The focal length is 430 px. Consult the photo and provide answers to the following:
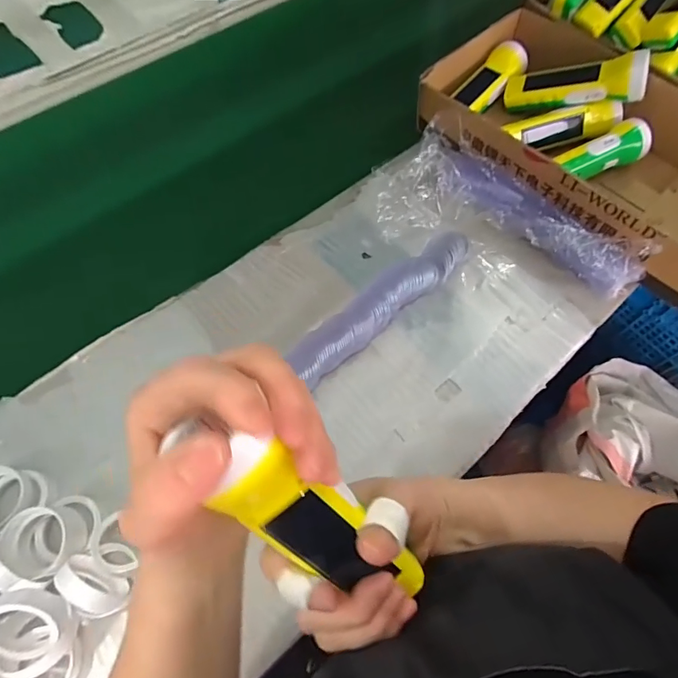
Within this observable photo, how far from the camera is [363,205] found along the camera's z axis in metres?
0.548

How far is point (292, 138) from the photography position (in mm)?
646

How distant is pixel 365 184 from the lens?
1.863ft

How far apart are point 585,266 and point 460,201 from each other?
164mm

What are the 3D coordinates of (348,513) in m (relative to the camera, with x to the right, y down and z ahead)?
(0.006, 0.086, 0.212)

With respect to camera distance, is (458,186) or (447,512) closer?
(447,512)

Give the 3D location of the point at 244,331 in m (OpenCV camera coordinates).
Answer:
(-0.098, -0.007, 0.473)

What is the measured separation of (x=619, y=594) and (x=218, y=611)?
0.685ft

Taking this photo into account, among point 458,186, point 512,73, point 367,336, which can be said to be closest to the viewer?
point 367,336

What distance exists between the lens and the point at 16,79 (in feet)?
2.246

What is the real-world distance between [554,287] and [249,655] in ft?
1.554

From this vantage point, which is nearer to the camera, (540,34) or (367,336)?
(367,336)

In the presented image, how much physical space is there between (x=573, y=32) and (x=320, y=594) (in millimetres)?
739

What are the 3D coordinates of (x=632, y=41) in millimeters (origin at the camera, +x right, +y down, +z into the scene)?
(390, -392, 547)

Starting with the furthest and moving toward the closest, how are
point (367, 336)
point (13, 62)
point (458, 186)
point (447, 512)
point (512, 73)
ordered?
point (13, 62) > point (512, 73) > point (458, 186) > point (367, 336) > point (447, 512)

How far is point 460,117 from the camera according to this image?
51.8cm

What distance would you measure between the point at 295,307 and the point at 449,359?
0.581ft

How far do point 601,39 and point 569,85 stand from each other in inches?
4.34

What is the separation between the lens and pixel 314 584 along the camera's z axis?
21.2cm

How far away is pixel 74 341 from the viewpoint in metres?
0.562

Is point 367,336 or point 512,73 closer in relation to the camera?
point 367,336

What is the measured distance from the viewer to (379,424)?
1.403 ft

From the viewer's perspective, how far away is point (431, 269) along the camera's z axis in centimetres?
48.1
